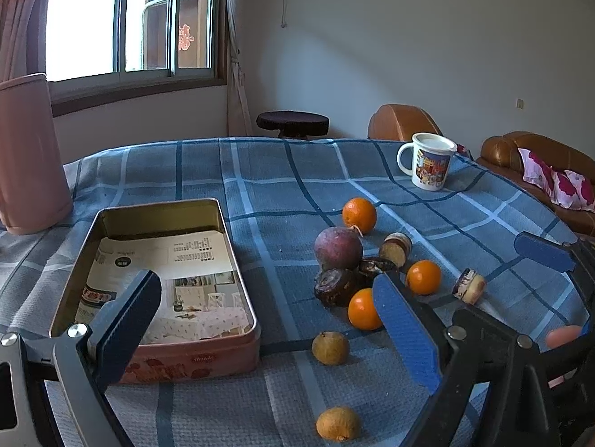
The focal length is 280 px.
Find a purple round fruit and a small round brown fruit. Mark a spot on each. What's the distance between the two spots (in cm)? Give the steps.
Purple round fruit: pixel (338, 247), depth ~ 25.4 cm
Small round brown fruit: pixel (330, 346), depth ~ 17.2 cm
Difference in the image plane ~ 6.2 cm
Depth difference = 25.4 - 17.2 = 8.2 cm
Total distance = sqrt(difference in the image plane**2 + depth difference**2) = sqrt(6.2**2 + 8.2**2) = 10.3 cm
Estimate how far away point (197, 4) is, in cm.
191.9
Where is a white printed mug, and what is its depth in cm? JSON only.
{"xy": [433, 151], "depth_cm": 45.1}
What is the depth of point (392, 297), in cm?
9.4
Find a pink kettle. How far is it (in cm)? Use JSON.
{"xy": [31, 194], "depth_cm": 29.9}
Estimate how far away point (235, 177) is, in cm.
47.3
